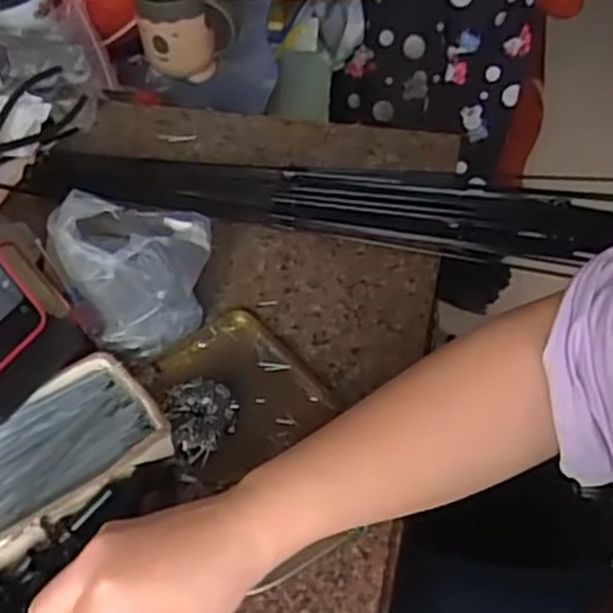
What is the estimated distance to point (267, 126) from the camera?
0.739m

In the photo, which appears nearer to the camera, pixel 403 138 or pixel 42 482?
pixel 42 482

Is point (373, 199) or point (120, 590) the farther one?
point (373, 199)

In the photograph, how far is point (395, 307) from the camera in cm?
58.2

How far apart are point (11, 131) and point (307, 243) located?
0.971 feet

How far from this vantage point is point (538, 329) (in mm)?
405

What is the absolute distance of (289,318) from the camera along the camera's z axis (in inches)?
22.80

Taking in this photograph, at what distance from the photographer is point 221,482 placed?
1.616 ft

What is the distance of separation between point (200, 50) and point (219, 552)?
0.628 metres

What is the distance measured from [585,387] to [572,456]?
0.044 metres

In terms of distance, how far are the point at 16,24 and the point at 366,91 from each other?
2.323 feet

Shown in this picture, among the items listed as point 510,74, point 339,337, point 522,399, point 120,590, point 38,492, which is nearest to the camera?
point 120,590

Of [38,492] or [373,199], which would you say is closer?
[38,492]

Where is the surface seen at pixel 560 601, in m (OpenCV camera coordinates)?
(0.189, 0.220, 0.597)

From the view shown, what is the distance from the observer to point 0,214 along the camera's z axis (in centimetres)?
67.2

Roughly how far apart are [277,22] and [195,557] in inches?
37.44

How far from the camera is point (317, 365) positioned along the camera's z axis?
1.807 ft

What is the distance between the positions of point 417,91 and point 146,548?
1129 mm

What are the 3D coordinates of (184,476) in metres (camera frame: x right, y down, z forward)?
(-0.075, 0.105, 0.497)

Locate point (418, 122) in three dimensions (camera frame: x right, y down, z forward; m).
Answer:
(0.196, -0.323, 1.378)

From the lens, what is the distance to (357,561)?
457mm

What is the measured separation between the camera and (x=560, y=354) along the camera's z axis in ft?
1.266

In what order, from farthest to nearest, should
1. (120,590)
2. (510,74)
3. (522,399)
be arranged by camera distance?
(510,74)
(522,399)
(120,590)
